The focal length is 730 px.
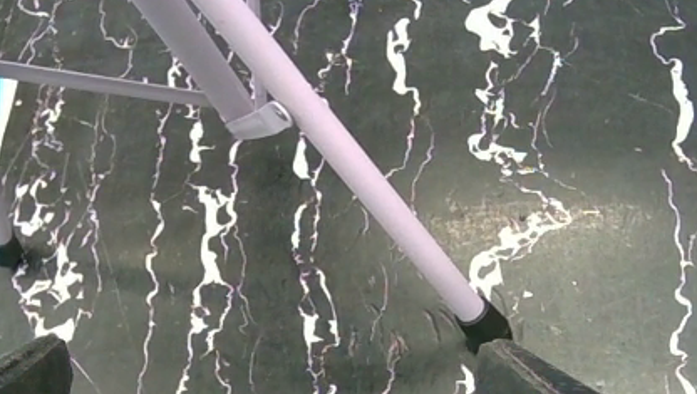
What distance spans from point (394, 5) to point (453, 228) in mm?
153

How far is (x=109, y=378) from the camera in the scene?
15.31 inches

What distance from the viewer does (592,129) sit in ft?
1.244

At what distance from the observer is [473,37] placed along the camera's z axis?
42.4cm

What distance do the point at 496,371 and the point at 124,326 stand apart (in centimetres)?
31.3

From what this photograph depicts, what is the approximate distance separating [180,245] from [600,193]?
0.228 metres

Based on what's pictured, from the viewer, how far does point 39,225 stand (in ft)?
1.481

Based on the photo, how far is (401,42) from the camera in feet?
1.430

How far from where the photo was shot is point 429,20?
438mm

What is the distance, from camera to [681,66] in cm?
38.1

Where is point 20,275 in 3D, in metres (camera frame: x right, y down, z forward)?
(-0.204, 0.049, 0.437)

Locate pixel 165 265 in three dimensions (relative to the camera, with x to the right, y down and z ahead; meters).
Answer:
(-0.106, 0.040, 0.412)

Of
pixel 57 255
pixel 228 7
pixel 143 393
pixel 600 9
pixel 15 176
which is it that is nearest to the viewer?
pixel 228 7

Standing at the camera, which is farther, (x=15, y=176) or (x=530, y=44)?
(x=15, y=176)

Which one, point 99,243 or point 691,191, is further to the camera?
point 99,243

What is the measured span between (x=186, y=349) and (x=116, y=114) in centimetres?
17.5

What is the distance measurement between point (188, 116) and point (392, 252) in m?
0.165

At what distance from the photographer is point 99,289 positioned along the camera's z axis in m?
0.417

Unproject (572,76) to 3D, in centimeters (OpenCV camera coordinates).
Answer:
(11.7, -6.2, 39.6)

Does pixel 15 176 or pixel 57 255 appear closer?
pixel 57 255

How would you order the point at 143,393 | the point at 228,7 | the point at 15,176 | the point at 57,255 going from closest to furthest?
1. the point at 228,7
2. the point at 143,393
3. the point at 57,255
4. the point at 15,176

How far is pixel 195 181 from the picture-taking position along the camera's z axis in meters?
0.433

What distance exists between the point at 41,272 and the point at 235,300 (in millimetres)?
136
